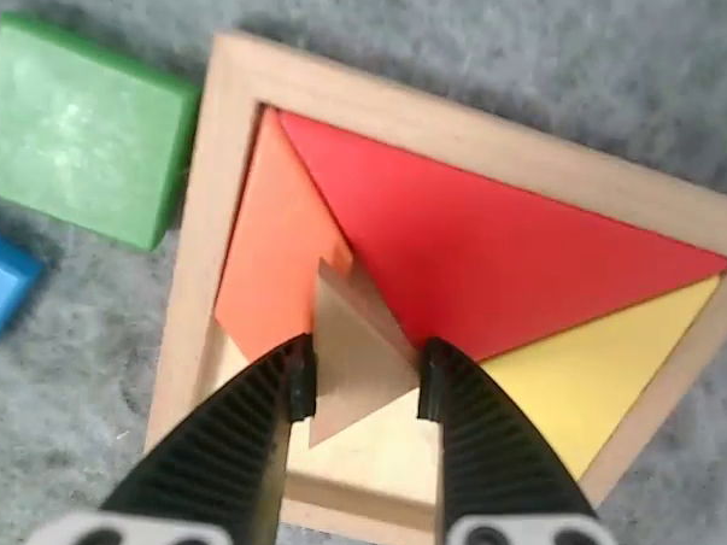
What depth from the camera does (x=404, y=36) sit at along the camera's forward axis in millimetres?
104

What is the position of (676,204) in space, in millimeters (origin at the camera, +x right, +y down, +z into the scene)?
(62, -13, 105)

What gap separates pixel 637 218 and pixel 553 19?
1.65 inches

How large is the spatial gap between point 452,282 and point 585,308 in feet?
0.098

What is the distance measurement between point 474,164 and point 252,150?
44 millimetres

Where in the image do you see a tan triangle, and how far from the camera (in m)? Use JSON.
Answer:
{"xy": [350, 318], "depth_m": 0.111}

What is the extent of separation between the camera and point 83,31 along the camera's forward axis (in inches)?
4.21

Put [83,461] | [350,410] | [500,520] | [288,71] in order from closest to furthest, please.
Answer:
[500,520] → [288,71] → [350,410] → [83,461]

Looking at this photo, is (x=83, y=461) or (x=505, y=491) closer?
(x=505, y=491)

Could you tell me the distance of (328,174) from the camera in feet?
0.352

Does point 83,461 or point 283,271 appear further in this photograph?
point 83,461

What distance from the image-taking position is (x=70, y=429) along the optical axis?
15.6 cm

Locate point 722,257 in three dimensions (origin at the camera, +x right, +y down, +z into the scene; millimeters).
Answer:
(74, -3, 110)

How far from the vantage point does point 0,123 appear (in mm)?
105

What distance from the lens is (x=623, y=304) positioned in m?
0.117

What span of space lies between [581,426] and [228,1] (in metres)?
0.124

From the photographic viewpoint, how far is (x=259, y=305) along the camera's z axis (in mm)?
123

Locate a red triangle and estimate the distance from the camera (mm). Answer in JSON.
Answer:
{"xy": [488, 246], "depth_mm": 112}

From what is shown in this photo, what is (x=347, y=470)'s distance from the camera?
0.156 metres
